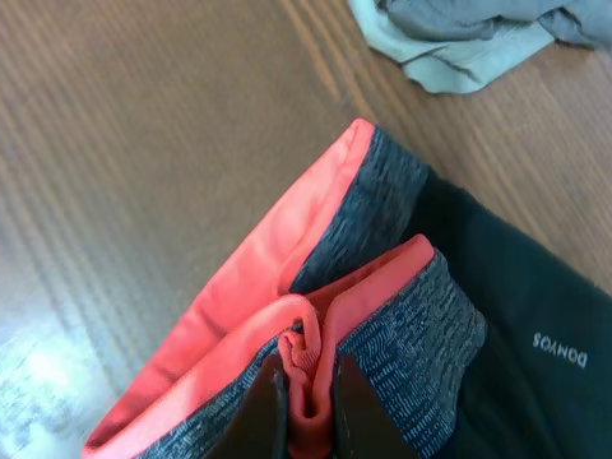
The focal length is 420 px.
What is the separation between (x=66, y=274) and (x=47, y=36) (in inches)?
4.77

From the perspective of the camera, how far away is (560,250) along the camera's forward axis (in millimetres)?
259

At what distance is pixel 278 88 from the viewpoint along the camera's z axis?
0.766 feet

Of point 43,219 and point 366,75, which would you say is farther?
point 366,75

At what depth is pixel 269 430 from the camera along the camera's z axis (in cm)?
6.2

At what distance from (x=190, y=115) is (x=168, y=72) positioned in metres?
0.03

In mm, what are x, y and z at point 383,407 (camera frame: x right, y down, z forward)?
(13, 29, 67)

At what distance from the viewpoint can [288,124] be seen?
231 millimetres

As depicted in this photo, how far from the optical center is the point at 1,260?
7.37 inches

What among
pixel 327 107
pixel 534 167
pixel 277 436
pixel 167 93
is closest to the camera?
pixel 277 436

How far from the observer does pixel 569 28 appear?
0.890 ft

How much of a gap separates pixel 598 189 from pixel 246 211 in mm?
237

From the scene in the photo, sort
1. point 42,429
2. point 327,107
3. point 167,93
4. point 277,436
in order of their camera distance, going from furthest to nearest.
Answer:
point 327,107, point 167,93, point 42,429, point 277,436

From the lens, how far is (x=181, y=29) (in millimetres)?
226

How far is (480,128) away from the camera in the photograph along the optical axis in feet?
0.85

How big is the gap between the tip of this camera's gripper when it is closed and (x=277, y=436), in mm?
35

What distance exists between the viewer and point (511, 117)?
0.27 metres

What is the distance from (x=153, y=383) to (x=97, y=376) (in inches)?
1.17

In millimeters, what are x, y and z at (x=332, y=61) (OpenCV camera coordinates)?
(15, -99, 244)

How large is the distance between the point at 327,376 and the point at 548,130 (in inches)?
10.35

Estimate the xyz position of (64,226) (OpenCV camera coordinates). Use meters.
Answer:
(-0.114, -0.002, 0.196)

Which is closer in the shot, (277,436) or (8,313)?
(277,436)

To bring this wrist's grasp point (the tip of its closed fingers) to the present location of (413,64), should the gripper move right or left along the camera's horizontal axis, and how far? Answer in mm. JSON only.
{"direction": "right", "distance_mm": 63}

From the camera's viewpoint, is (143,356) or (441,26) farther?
(441,26)

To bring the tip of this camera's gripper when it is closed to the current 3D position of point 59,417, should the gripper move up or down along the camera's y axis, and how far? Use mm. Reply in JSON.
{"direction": "down", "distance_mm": 49}

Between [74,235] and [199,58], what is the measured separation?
11.3 cm

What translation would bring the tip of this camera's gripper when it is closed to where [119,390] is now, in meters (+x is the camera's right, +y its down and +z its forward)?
(-0.086, 0.040, 0.094)
